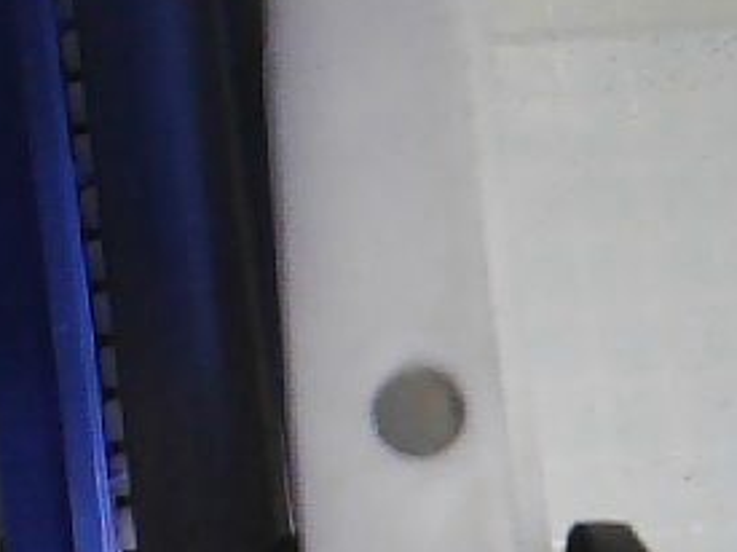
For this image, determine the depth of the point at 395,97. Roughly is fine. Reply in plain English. The camera sees the point at 395,97 at a depth of 9 centimetres.
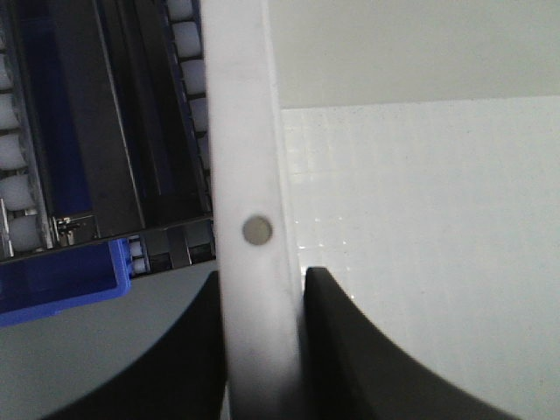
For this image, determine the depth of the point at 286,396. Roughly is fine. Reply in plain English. The camera sees the point at 286,396 at a depth of 8 centimetres.
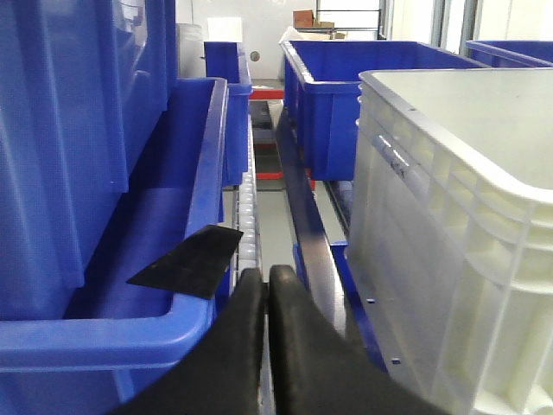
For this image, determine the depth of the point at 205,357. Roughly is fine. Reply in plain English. The camera sees the point at 205,357 at a depth of 8 centimetres.
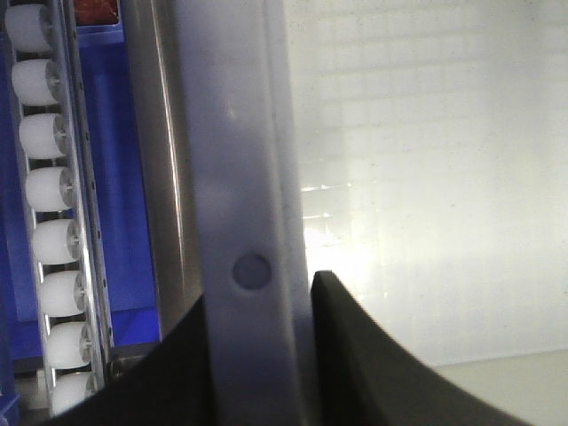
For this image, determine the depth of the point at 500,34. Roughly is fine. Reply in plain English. The camera sees the point at 500,34 at a depth of 29 centimetres.
